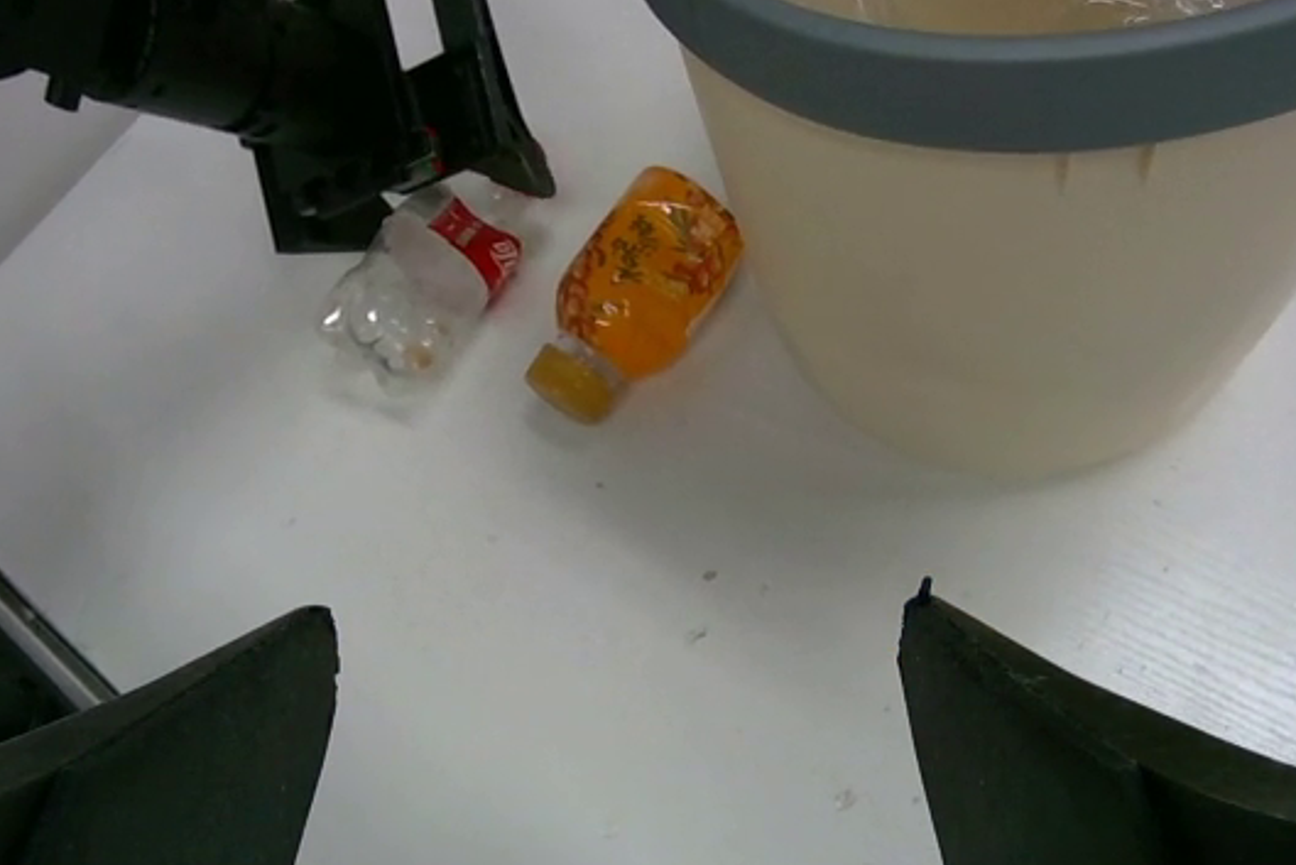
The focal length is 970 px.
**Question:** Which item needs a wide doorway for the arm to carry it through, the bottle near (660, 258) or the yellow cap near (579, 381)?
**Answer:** the bottle

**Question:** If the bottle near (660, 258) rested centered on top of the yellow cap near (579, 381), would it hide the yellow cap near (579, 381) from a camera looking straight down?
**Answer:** yes

